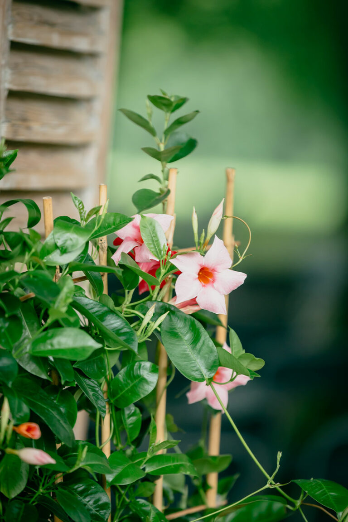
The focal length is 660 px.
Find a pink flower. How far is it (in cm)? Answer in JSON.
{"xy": [207, 277], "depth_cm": 65.3}
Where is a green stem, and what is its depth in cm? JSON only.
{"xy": [249, 449], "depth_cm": 64.2}
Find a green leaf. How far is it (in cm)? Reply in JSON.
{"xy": [188, 344], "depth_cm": 63.6}
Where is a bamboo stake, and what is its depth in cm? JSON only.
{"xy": [160, 346], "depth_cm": 73.1}
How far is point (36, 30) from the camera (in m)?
0.931
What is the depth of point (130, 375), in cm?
64.2
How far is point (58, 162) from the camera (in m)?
1.038
